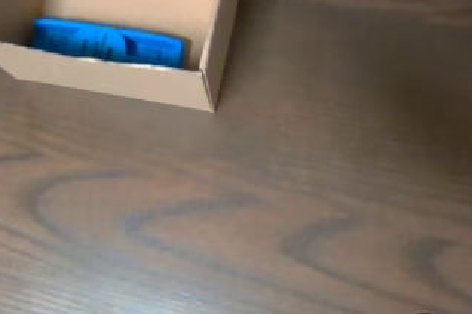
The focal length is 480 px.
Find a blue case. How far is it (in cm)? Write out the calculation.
Pixel: (71, 37)
Edge pixels: (35, 33), (185, 53)
Size in pixels = sqrt((185 - 35)**2 + (53 - 33)**2) = 151 px
Real size ~ 13.9 cm
Distance = focal length * real size / size in pixels = 480 * 13.9 / 151 = 44.2 cm
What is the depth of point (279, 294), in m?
0.389
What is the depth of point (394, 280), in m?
0.376
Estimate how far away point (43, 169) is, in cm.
43.7
